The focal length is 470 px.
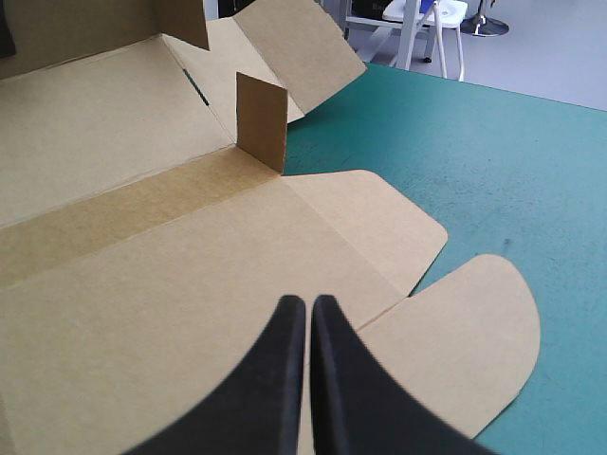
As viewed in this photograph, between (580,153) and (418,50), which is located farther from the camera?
(418,50)

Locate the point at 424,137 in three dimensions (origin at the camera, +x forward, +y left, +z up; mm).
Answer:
(588, -153, 85)

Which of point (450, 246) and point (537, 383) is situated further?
point (450, 246)

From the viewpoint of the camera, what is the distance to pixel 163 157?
1.566 ft

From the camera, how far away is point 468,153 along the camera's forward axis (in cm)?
56.2

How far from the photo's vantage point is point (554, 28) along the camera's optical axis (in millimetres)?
3179

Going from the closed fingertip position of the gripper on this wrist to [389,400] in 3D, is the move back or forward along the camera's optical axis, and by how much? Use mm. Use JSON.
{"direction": "back", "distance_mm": 48}

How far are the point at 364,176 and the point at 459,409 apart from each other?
263 millimetres

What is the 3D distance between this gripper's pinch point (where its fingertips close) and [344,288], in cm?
26.0

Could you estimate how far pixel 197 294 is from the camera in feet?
1.18

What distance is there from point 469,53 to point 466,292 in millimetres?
2709

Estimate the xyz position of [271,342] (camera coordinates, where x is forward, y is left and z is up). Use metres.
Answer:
(0.094, 0.006, -0.027)

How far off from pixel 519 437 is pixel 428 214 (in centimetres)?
21.6

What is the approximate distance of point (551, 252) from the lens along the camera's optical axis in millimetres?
430

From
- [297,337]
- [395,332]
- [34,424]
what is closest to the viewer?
[297,337]

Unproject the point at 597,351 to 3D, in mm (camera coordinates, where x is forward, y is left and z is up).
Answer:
(348, -217, -107)

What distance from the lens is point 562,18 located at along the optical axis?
335.6 centimetres

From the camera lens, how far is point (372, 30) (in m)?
2.88

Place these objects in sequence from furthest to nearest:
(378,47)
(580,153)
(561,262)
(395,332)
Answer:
1. (378,47)
2. (580,153)
3. (561,262)
4. (395,332)

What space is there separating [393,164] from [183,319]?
0.989ft

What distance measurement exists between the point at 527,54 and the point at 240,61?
270.9cm

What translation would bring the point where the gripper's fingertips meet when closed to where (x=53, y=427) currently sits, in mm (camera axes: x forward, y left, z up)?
(156, 148, -98)

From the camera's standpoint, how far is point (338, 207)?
0.46 m

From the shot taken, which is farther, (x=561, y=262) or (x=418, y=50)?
(x=418, y=50)

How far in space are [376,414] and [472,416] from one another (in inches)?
10.81

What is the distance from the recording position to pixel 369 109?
642mm

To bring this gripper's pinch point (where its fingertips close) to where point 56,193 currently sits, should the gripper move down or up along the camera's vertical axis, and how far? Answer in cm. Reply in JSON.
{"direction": "up", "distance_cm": 4.3}
